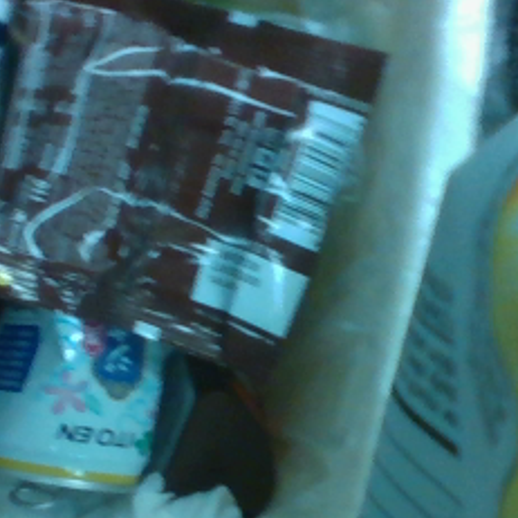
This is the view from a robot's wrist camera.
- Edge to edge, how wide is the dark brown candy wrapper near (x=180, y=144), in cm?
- roughly 8.8 cm
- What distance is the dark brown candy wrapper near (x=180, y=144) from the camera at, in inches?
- roughly 14.2 in
